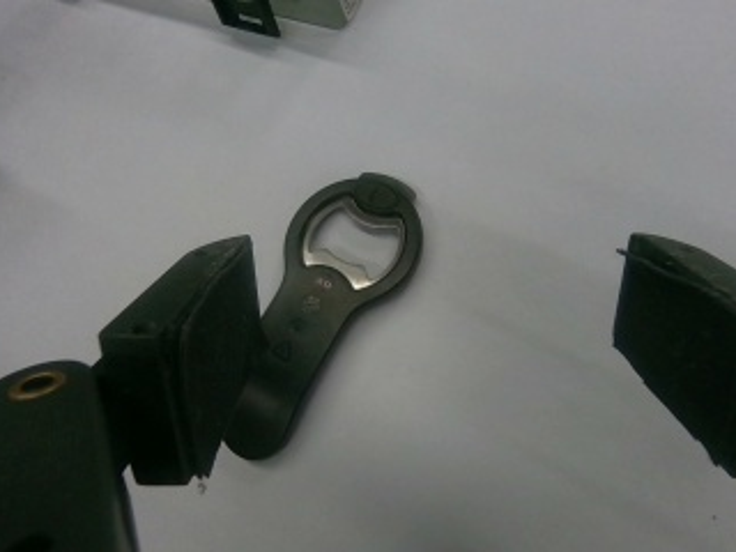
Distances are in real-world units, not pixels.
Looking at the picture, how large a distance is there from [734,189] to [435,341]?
0.101m

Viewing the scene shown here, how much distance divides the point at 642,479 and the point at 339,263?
108mm

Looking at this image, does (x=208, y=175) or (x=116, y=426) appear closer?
(x=116, y=426)

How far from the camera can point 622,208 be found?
0.492 ft

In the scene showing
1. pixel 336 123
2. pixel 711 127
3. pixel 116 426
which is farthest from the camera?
pixel 336 123

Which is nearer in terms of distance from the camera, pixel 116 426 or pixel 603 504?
pixel 116 426

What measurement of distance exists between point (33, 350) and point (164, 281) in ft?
0.472

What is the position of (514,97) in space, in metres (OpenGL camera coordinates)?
(0.051, 0.063, -0.172)

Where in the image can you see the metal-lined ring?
(357, 242)

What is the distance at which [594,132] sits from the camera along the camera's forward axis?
16.0 cm

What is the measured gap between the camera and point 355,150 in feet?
0.597

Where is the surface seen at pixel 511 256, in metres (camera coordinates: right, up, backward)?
(0.045, 0.006, -0.155)

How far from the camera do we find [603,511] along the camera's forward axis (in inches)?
4.98

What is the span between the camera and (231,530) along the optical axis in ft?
0.498

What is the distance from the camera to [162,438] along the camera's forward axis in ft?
0.236

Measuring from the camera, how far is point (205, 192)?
194 mm

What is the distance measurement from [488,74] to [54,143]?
0.186 metres

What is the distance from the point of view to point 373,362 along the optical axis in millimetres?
156

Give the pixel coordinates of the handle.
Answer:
[290,369]
